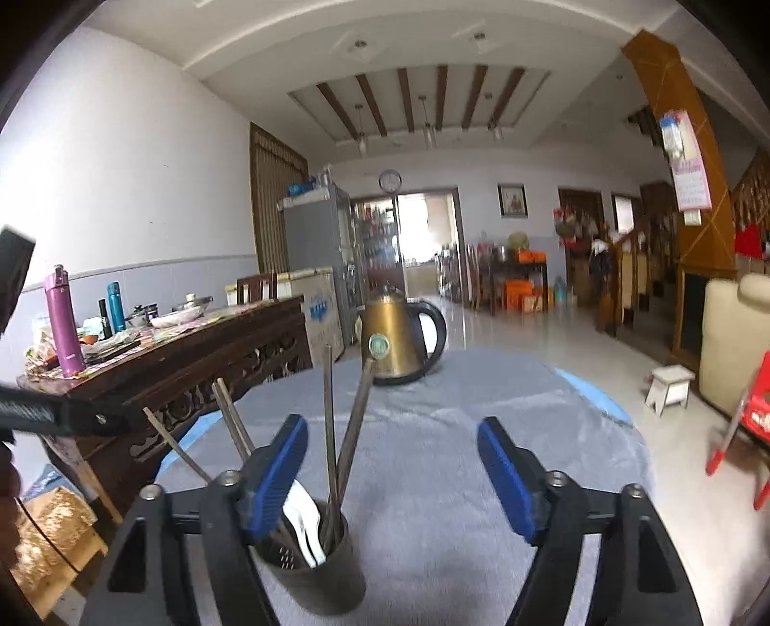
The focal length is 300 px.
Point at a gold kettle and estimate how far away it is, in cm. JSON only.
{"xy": [391, 329], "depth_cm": 65.9}
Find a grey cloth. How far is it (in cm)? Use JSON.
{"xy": [442, 555], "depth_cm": 24.2}
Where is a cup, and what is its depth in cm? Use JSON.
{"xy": [332, 588], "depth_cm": 16.4}
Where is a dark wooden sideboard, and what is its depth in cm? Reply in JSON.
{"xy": [260, 344], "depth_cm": 84.6}
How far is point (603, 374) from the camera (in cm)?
175.6
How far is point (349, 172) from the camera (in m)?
4.25
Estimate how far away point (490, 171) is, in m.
3.99
